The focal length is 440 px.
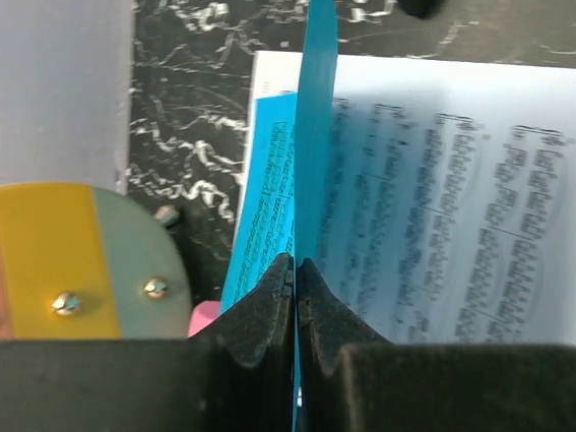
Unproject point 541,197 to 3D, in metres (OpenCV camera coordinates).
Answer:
(0.128, -0.009, 0.216)

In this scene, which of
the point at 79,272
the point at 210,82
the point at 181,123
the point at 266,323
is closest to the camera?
the point at 266,323

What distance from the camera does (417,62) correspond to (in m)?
0.261

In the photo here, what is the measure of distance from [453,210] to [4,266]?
34.1cm

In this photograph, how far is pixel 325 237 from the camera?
32.9 centimetres

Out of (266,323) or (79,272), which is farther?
(79,272)

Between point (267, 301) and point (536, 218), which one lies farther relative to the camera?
point (536, 218)

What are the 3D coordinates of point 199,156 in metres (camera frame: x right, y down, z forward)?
(-0.089, -0.061, 0.451)

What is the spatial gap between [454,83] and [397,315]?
14.8 centimetres

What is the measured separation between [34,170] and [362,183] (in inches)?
17.18

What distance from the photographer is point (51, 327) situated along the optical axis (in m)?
0.359

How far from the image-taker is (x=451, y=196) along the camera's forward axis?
25.3 centimetres

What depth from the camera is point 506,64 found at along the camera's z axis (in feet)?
0.733

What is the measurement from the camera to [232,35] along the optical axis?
0.395 meters

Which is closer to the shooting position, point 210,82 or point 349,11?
point 349,11

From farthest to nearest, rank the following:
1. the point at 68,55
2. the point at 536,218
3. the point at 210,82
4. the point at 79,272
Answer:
the point at 68,55
the point at 210,82
the point at 79,272
the point at 536,218

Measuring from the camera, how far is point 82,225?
0.402 m

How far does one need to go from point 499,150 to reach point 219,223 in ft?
0.898

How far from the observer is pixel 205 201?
1.473 feet

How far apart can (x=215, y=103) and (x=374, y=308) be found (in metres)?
0.246

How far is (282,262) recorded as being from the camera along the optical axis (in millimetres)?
132

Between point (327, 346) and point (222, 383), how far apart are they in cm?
3.8

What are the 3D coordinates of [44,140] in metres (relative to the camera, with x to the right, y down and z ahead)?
(-0.297, -0.092, 0.541)
